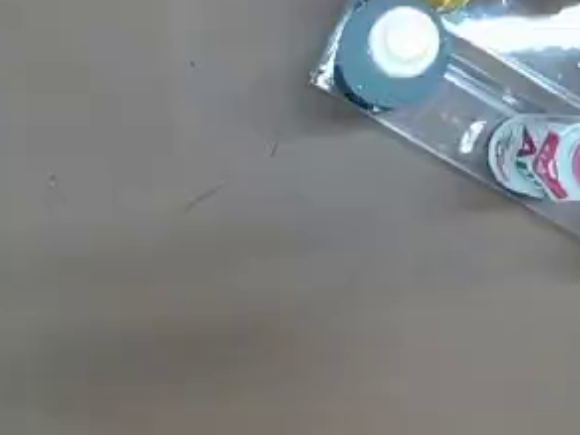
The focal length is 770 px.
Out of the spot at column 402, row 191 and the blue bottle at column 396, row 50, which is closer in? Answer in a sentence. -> Between the spot at column 402, row 191 and the blue bottle at column 396, row 50, the one that comes first in depth is the blue bottle at column 396, row 50.
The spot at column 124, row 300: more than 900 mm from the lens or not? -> Nope
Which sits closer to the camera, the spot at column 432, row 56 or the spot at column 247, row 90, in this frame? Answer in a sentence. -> Depth-wise, of the spot at column 432, row 56 and the spot at column 247, row 90, the nearer is the spot at column 432, row 56.
